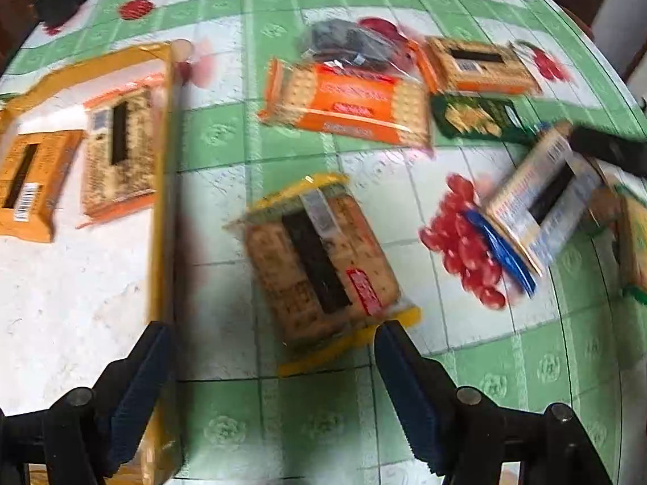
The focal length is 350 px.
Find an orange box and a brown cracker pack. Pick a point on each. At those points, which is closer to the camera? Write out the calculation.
Orange box: pixel (479, 66), depth ~ 22.8 cm
Brown cracker pack: pixel (325, 271), depth ~ 17.1 cm
Depths: 17.1 < 22.8
Closer to the camera: brown cracker pack
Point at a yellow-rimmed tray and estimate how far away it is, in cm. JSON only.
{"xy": [163, 180], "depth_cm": 17.3}
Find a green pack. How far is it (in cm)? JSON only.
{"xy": [479, 117], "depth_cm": 21.7}
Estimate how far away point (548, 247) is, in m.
0.16
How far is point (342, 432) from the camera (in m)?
0.15
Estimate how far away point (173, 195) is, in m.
0.20
